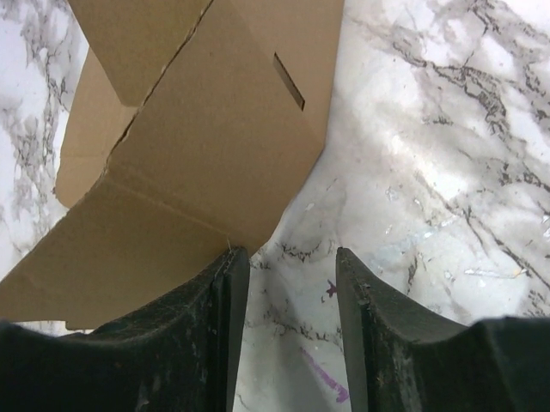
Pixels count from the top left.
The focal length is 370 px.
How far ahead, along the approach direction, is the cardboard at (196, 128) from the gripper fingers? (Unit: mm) 7 millimeters forward.
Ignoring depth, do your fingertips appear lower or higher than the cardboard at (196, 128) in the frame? The fingertips are lower in the frame.
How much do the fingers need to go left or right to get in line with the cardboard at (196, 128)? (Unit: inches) 1.0 inches to the left, roughly.
